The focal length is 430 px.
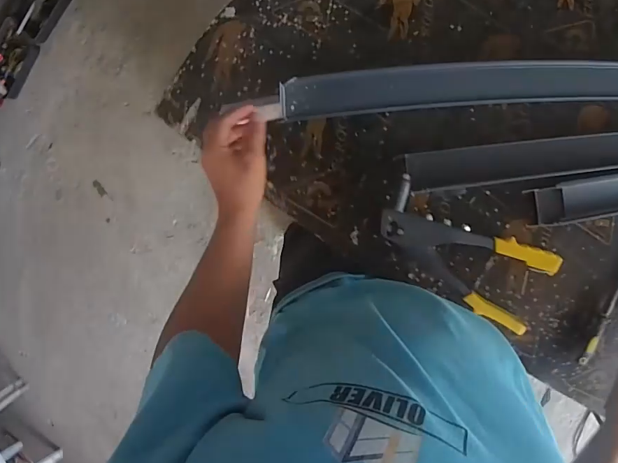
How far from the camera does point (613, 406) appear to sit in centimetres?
38.0

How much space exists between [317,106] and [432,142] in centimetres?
15.6

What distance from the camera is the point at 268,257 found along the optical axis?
4.428 feet

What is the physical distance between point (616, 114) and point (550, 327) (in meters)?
0.325

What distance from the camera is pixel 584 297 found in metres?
0.510

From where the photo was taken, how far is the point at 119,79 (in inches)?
57.48

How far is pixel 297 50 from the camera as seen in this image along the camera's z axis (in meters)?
0.551

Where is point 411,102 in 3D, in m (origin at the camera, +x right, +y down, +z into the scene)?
(0.128, -0.167, 0.530)

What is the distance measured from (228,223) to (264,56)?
9.90 inches

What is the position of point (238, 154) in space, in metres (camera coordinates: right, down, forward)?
(-0.077, -0.081, 0.454)

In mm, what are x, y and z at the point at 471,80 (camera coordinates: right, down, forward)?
(205, -198, 508)

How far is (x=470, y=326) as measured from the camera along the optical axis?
400 mm

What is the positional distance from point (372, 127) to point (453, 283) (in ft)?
0.752

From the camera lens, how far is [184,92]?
0.591 meters

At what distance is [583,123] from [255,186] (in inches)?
17.38

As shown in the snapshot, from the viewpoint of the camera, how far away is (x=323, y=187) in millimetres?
558

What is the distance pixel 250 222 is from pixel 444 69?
12.31 inches

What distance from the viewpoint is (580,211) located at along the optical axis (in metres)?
0.487
